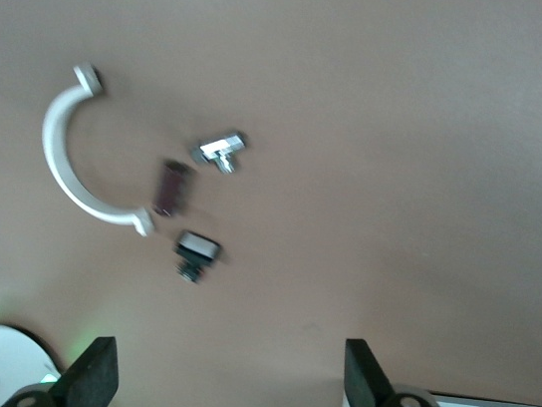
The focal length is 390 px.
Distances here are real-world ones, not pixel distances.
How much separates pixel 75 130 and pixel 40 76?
2.69 inches

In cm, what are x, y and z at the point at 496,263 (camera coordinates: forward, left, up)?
(44.2, -25.5, -6.8)

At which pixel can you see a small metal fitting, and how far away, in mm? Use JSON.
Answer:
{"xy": [220, 150], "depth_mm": 413}

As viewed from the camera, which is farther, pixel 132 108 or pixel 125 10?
pixel 132 108

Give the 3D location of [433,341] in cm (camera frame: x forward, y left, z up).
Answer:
(49.6, -20.8, -17.7)

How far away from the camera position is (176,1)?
382 millimetres

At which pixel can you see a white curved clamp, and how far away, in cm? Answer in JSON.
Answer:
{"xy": [57, 151], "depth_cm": 44.9}

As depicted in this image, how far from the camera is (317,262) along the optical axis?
1.549 ft

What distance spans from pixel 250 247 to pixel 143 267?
15.3cm

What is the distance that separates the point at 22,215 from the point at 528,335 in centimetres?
66.7

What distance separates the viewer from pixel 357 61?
381 millimetres

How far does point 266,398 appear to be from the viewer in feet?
1.886

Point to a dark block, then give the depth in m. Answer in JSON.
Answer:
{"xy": [170, 186], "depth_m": 0.436}

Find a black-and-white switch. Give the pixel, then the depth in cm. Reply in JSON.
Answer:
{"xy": [197, 252], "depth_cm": 45.9}

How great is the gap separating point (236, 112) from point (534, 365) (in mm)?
481

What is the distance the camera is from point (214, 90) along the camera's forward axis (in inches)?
16.12

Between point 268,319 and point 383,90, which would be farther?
point 268,319

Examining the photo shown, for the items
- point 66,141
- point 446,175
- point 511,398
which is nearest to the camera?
point 446,175

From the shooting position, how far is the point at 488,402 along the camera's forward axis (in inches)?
20.28

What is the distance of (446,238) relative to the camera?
438mm

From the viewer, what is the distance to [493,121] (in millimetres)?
385
